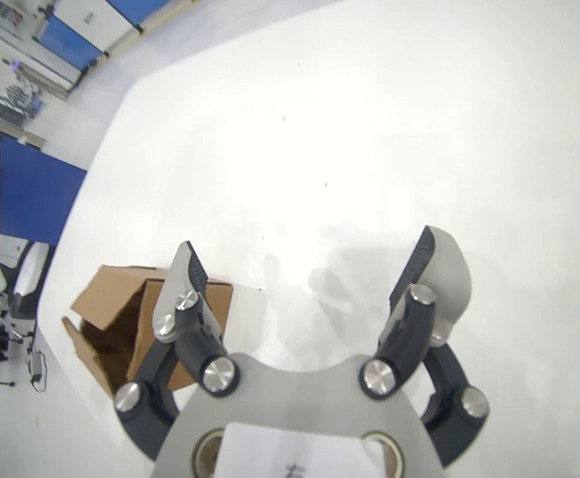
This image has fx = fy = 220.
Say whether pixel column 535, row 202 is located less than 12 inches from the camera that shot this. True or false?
true
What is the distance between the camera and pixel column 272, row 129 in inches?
9.8 inches
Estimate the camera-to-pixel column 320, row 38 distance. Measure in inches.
10.3 inches
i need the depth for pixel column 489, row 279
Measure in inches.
5.2 inches
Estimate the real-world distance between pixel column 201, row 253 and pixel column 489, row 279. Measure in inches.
9.8 inches
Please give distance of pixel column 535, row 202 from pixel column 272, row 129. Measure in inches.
9.2 inches
